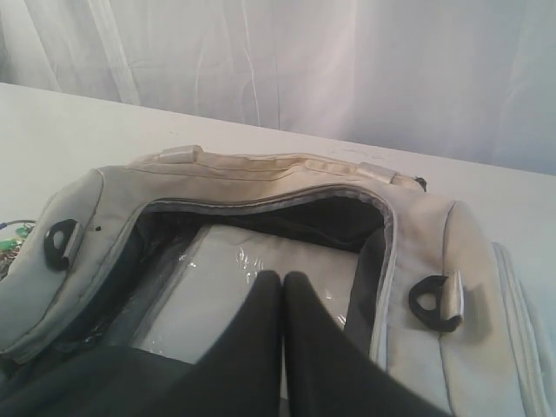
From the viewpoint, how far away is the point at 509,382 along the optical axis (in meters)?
0.226

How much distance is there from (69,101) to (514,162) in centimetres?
91.3

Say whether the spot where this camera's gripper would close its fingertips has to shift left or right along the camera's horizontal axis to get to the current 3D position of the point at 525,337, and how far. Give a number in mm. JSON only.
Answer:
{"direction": "right", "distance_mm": 140}

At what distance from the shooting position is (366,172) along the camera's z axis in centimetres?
41.6

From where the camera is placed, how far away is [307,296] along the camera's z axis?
0.327 feet

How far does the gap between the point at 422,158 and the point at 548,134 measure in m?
0.191

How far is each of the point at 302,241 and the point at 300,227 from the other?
0.056ft

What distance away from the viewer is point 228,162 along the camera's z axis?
499 millimetres

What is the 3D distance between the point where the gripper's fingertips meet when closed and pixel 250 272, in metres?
0.344

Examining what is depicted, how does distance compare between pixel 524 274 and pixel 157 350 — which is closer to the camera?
pixel 157 350

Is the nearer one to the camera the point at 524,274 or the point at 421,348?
the point at 421,348

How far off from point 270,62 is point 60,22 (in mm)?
612

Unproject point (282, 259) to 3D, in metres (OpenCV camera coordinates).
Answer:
(0.007, 0.075, 0.468)

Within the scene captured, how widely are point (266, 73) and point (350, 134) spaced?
20.4 centimetres

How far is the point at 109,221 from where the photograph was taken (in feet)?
1.410

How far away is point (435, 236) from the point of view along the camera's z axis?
32.5cm

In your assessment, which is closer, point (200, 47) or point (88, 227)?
point (88, 227)

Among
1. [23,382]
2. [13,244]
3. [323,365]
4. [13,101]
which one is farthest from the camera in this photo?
[13,101]

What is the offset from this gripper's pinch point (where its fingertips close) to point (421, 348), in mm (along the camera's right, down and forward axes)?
(83, 58, 130)

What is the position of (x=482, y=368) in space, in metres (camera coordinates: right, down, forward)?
(0.113, 0.097, 0.237)

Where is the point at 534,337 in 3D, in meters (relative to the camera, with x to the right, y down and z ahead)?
(0.148, 0.084, 0.248)

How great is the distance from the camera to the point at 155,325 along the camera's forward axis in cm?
42.4

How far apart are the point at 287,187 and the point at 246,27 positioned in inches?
18.48

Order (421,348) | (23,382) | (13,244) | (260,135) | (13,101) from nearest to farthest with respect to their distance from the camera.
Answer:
(421,348) → (23,382) → (13,244) → (260,135) → (13,101)

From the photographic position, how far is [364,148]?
737mm

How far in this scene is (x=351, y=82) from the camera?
0.770 meters

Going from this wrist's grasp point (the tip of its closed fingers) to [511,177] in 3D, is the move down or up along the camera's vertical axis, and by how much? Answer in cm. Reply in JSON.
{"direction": "up", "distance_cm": 5.4}
